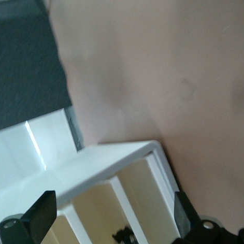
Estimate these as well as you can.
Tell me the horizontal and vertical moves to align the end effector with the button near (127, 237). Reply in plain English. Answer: 1.0 cm to the right and 12.4 cm down in the gripper's own frame.
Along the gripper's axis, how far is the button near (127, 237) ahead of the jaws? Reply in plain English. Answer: Roughly 13.8 cm ahead of the tips.
